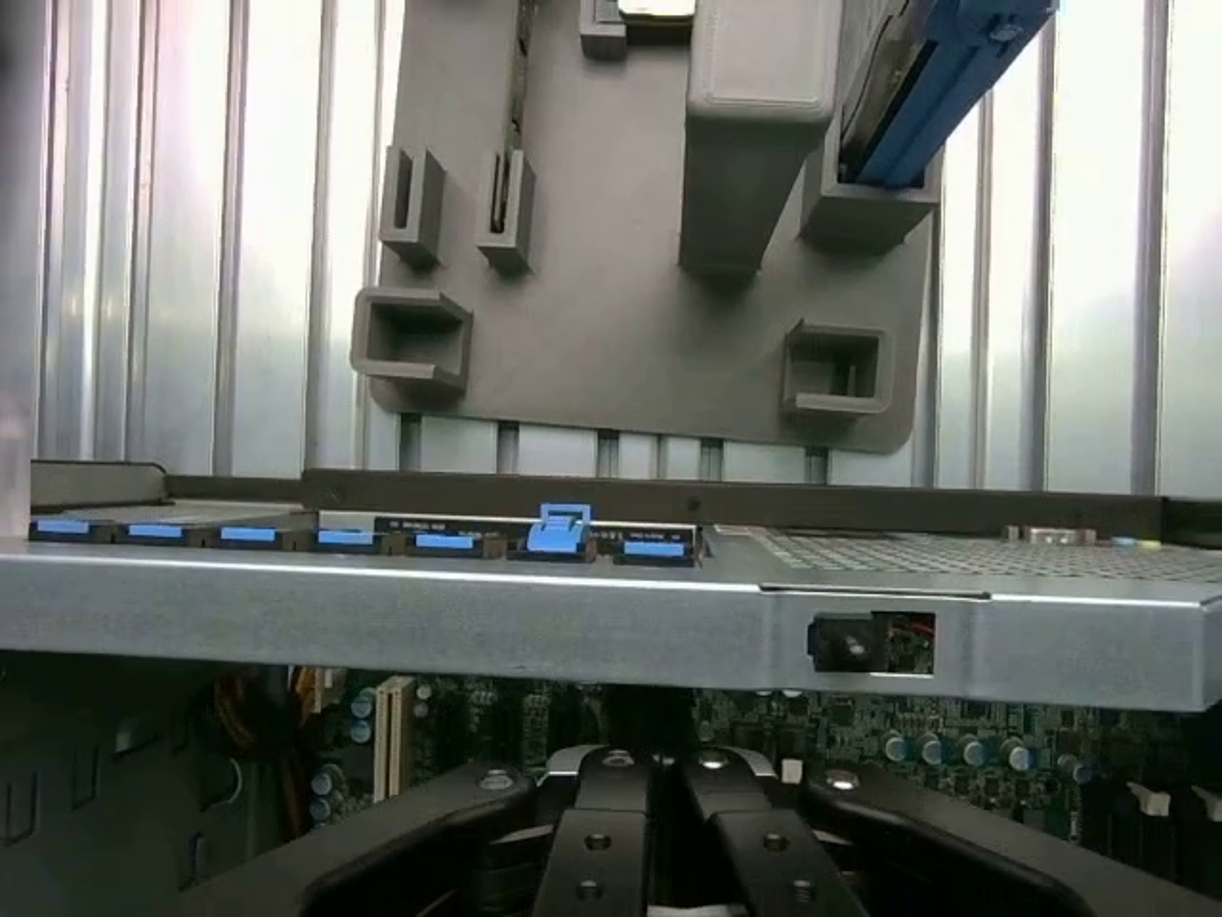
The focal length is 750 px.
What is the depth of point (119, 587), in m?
0.13
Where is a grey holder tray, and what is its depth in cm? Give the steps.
Position in the image: (587, 329)
Edge pixels: (629, 429), (662, 46)
Span in pixels = √((662 − 629)² + (429 − 46)²) = 384 px
Real span ≈ 15.2 cm
Depth = focal length × real span ÷ span in pixels = 750 × 15.2 ÷ 384 = 29.7 cm
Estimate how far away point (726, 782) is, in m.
0.10
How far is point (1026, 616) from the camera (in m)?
0.12
